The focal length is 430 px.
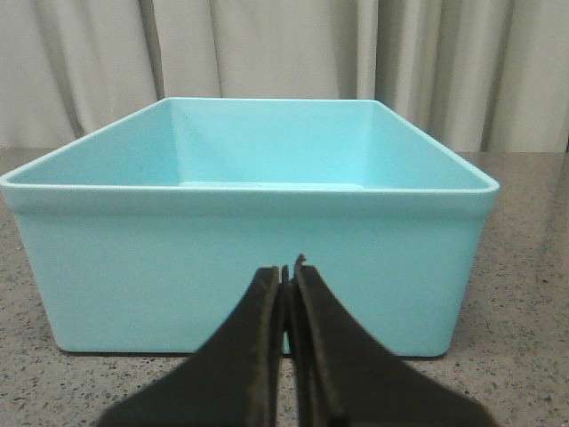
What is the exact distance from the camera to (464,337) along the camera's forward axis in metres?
0.259

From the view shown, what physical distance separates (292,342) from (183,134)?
423 mm

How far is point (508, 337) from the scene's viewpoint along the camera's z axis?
10.19 inches

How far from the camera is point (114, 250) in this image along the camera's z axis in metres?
0.211

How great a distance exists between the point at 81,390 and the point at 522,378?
225mm

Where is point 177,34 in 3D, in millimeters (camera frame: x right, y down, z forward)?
(-152, -225, 618)

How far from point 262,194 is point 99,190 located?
74mm

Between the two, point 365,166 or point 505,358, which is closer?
point 505,358

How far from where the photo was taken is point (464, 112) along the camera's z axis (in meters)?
0.684

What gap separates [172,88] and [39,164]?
17.08 inches

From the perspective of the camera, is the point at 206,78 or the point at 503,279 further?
the point at 206,78

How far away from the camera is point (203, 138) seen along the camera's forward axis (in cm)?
50.3

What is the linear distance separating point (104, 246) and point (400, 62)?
22.83 inches

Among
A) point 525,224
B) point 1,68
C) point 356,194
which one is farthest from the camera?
point 1,68

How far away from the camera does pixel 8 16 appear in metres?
0.614

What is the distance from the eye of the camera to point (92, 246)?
211mm

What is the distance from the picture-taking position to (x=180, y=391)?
59 millimetres

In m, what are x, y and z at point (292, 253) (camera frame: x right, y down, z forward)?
(0.004, 0.029, 0.211)

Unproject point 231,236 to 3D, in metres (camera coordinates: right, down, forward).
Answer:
(-0.026, 0.020, 0.207)

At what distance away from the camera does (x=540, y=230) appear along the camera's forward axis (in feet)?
1.333

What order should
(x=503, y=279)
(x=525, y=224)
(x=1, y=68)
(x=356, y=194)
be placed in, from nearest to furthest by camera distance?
(x=356, y=194)
(x=503, y=279)
(x=525, y=224)
(x=1, y=68)

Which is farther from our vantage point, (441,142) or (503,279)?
(441,142)

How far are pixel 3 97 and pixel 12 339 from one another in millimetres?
538
